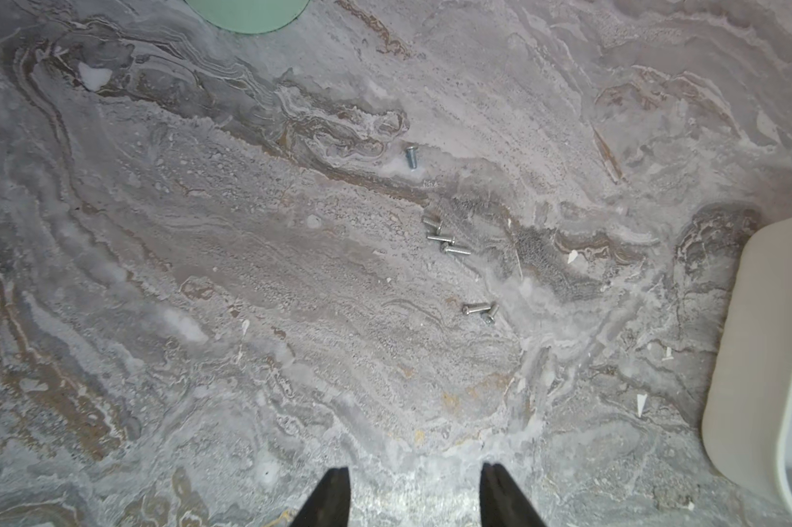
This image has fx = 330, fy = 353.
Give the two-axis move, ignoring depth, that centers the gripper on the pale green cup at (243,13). 12.2 cm left, then 15.0 cm up
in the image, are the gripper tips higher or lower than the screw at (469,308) lower
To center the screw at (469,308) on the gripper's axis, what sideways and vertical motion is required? 4.3 cm right, then 3.8 cm down
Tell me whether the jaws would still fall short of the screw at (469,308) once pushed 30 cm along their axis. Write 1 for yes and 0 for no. 0
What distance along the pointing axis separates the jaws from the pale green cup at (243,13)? 23.1 cm
